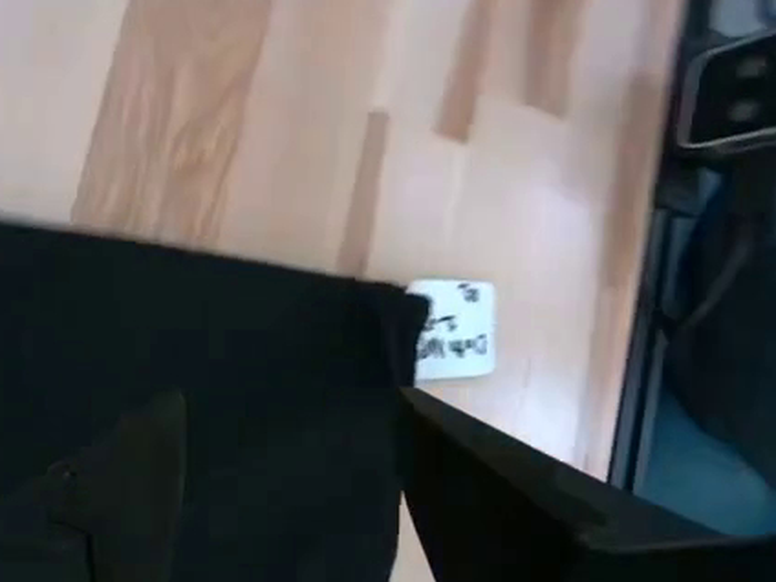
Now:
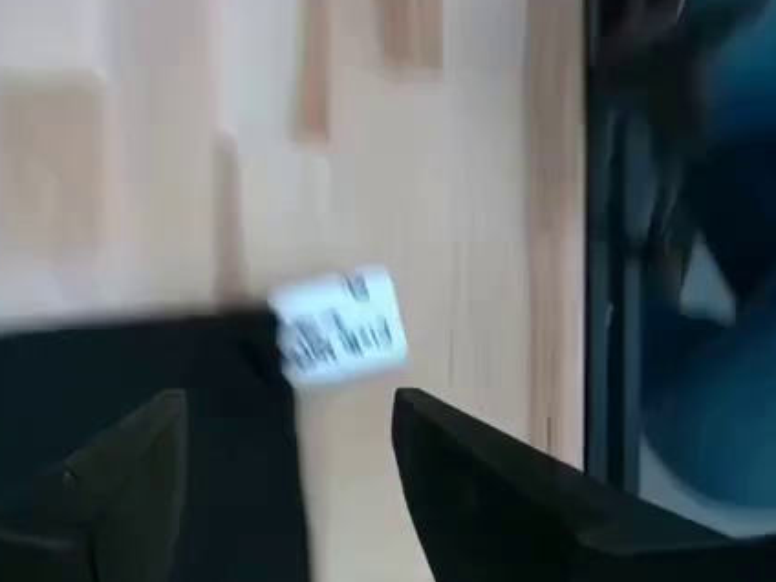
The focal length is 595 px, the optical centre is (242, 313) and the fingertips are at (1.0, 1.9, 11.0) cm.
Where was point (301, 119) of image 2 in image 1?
[445, 119]
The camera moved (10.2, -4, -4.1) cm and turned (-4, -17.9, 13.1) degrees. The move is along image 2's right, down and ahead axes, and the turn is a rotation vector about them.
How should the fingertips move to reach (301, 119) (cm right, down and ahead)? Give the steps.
In image 1: (445, 119)
Lens distortion: small
Without the rotation = (445, 119) rotated by (4, 17.9, -13.1) degrees = (625, -39)
Disparity in x = 625 − 301 = 324 px
Pixels from centre = 625 − 242 = 383 px
Depth = (focal length × move right − pixels from centre × move ahead) / disparity = (595 × 10.2 − 383 × (-4.1)) / 324 = (6069 − (-1570.3)) / 324 = 7639.3 / 324 = 23.6 cm
Right of the camera = (x − centre x) × depth / focal length = (301 − 242) × 23.6 / 595 = 2.3 cm
Down from the camera = (y − centre y) × depth / focal length = (119 − 313) × 23.6 / 595 = -7.7 cm
From the fingertips = (right, down, depth) − fingertips = (2.3, -7.7, 23.6) − (1.0, 1.9, 11.0) = (1.3, -9.6, 12.6) cm
Between the fingers? no
